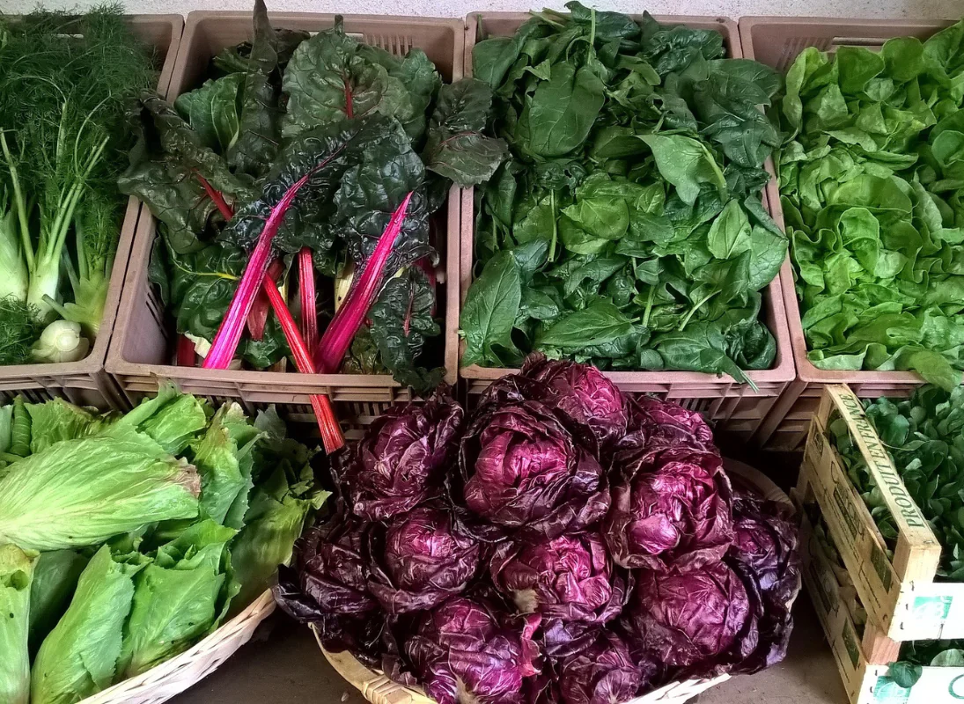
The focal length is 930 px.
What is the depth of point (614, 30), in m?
1.190
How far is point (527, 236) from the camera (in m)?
1.116
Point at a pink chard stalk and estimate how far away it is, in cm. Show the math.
Position in the image: (252, 282)
Edges: (213, 367), (327, 159)
Span in pixels = √((327 − 213)² + (367 − 159)²) = 237 px
Real span ≈ 27.9 cm
Depth = focal length × real span ÷ span in pixels = 930 × 27.9 ÷ 237 = 109.5 cm
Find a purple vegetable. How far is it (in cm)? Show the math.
Position in the image: (765, 574)
Edges: (761, 499), (768, 666)
Span in pixels = √((768 − 761)² + (666 − 499)²) = 167 px
Real span ≈ 15.8 cm
Depth = focal length × real span ÷ span in pixels = 930 × 15.8 ÷ 167 = 88.0 cm
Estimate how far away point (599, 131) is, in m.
1.112
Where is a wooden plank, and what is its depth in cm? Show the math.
Position in the image: (891, 487)
Edges: (839, 385), (933, 575)
Span in pixels = √((933 − 839)² + (575 − 385)²) = 212 px
Real span ≈ 20.8 cm
Depth = focal length × real span ÷ span in pixels = 930 × 20.8 ÷ 212 = 91.2 cm
